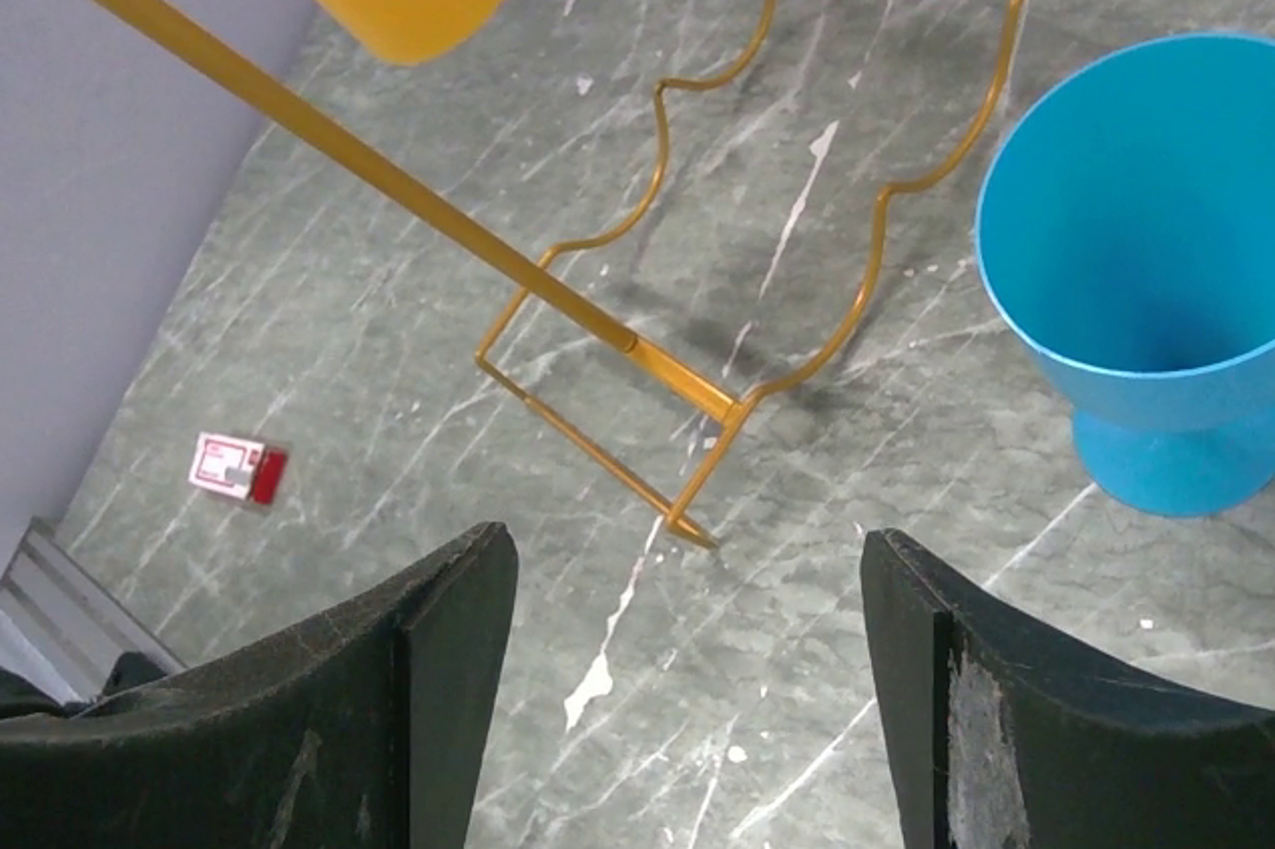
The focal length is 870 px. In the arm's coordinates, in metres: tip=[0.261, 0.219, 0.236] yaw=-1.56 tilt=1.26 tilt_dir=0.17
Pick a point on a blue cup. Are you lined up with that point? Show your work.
Blue cup: at (1181, 207)
Going straight down, the gripper lands at: (963, 666)
Gap right in the image ~ 0.094 m
Gap up in the image ~ 0.111 m
Image right, in the arm's axes = (cos(yaw), sin(yaw)) = (cos(-1.56), sin(-1.56)) = (0.011, -1.000)
Image up, in the arm's axes = (-sin(yaw), cos(yaw)) = (1.000, 0.011)
Move = gap right * image right + gap up * image up = 0.094 * (0.011, -1.000) + 0.111 * (1.000, 0.011) = (0.112, -0.093) m
Goal = tip + move = (0.261, 0.219) + (0.112, -0.093) = (0.373, 0.126) m
Distance to move = sqrt(0.112**2 + (-0.093)**2) = 0.146 m
Lined up (within 0.02 m)? 0.146 >= 0.02, so no
